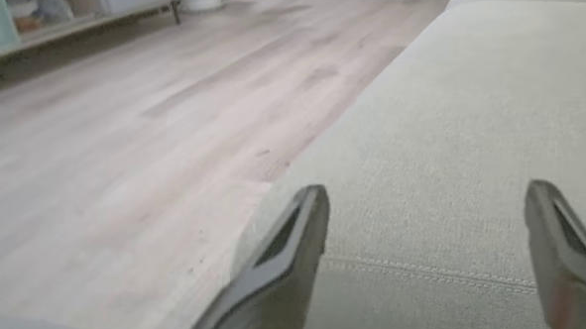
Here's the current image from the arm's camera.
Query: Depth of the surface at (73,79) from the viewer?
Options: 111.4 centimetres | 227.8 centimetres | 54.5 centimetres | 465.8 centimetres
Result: 227.8 centimetres
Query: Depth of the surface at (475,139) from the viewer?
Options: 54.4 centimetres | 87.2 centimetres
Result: 54.4 centimetres
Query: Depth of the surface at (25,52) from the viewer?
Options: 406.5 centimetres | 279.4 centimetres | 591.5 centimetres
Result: 279.4 centimetres
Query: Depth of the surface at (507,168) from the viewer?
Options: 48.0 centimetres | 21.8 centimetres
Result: 48.0 centimetres
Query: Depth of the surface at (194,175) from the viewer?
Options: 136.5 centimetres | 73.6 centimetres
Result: 136.5 centimetres
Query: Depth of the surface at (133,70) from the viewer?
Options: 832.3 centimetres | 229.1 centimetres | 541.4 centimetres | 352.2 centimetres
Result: 229.1 centimetres
